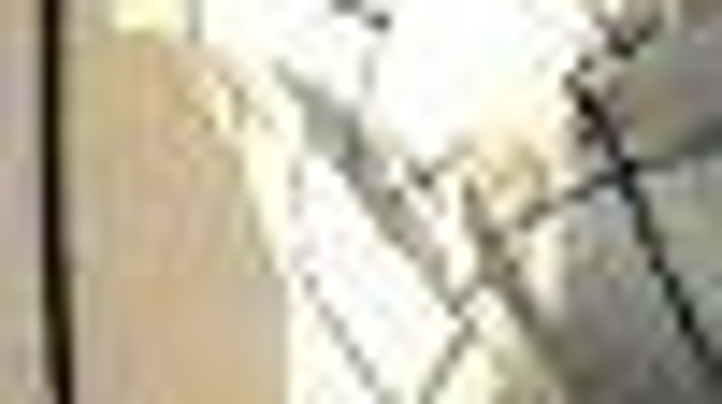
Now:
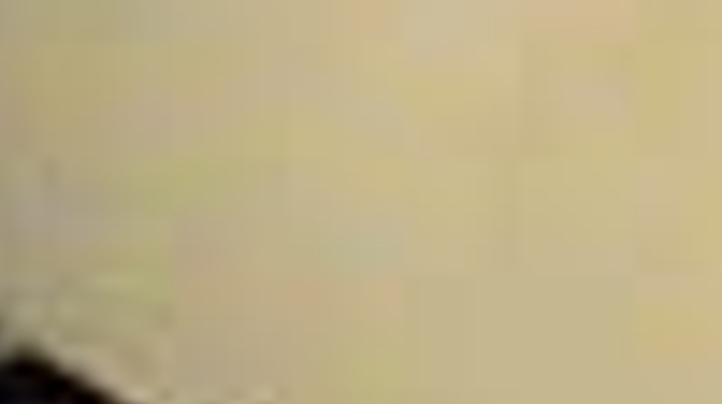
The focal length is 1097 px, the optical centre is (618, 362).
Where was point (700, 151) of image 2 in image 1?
out of view
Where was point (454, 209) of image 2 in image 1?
out of view
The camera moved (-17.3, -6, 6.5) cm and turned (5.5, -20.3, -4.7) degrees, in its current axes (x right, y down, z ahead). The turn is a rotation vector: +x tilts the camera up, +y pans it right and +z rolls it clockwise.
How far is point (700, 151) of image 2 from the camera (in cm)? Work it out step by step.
Same point in image 1: out of view, so can't triangulate
Depth by eye ≈ 34.9 cm
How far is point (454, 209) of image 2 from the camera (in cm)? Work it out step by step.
Same point in image 1: out of view, so can't triangulate
Depth by eye ≈ 42.3 cm
